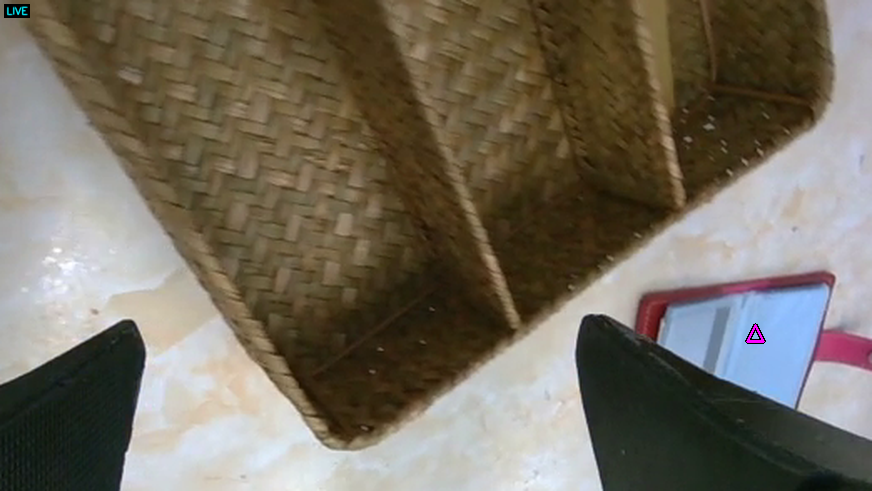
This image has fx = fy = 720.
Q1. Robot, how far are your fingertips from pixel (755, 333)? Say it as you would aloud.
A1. Thirty-five centimetres.

